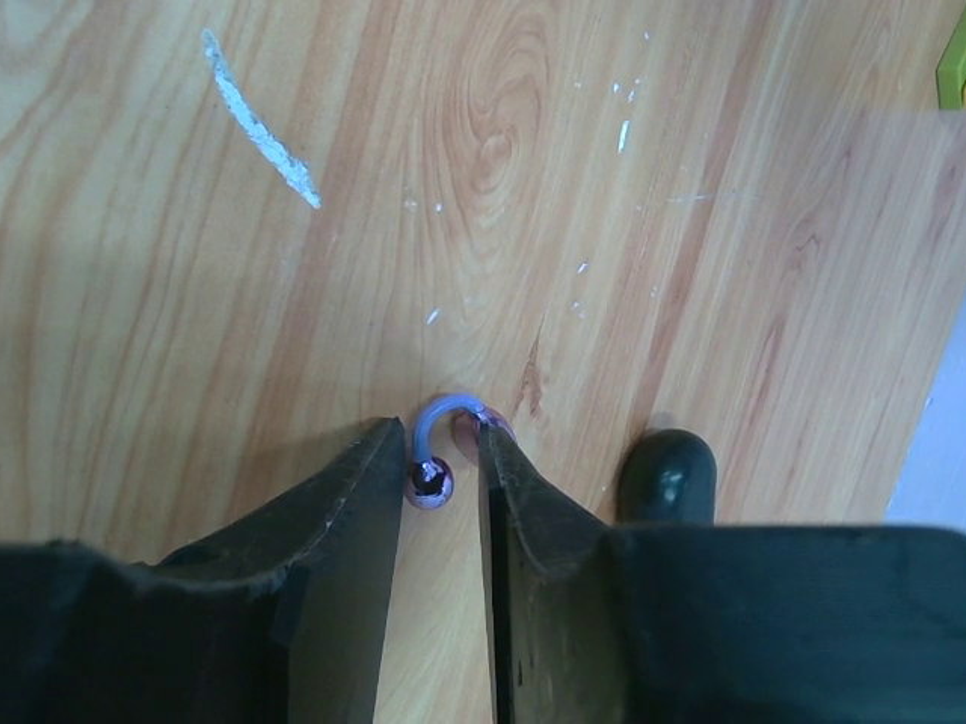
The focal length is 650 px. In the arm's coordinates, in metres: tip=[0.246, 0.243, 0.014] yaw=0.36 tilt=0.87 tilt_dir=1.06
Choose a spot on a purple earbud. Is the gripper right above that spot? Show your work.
Purple earbud: at (429, 483)
Where the gripper would land: (412, 424)
Gap right in the picture ≈ 0.003 m
Gap up in the picture ≈ -0.017 m
Picture right, in the arm's axes = (cos(yaw), sin(yaw)) = (cos(0.36), sin(0.36)) = (0.936, 0.352)
Picture up, in the arm's axes = (-sin(yaw), cos(yaw)) = (-0.352, 0.936)
Move = gap right × picture right + gap up × picture up = 0.003 × (0.936, 0.352) + (-0.017) × (-0.352, 0.936) = (0.009, -0.015) m
Target = tip + move = (0.246, 0.243) + (0.009, -0.015) = (0.255, 0.228) m
Length of the move = √(0.009² + (-0.015)²) = 0.017 m
Lined up (within 0.02 m)? 0.017 < 0.02, so yes
